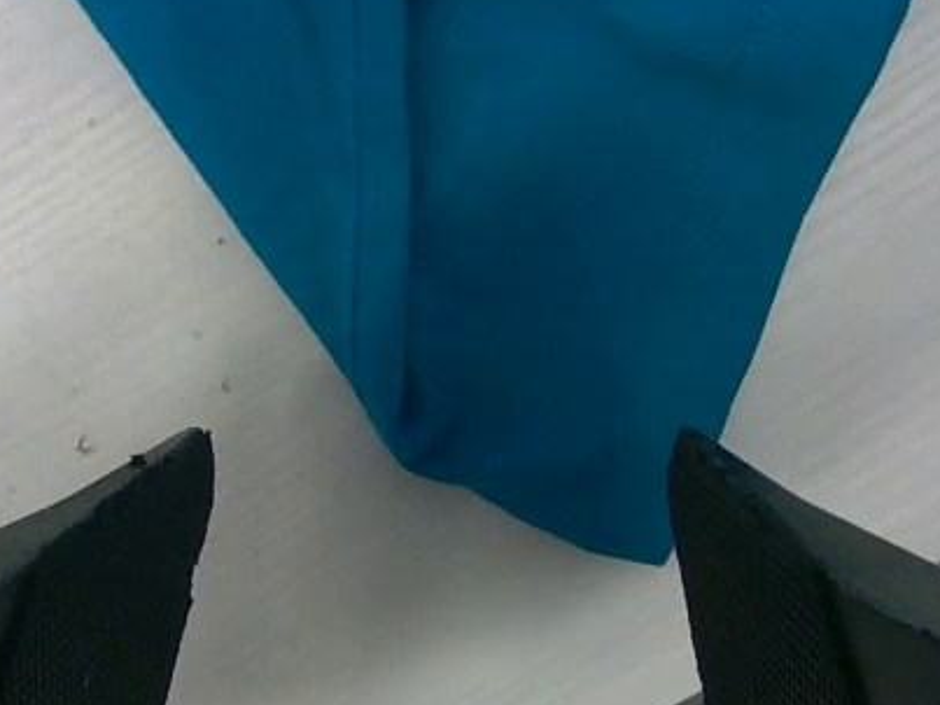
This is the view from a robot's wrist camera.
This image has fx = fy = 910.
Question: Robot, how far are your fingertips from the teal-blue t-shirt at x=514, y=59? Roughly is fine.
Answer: 3 inches

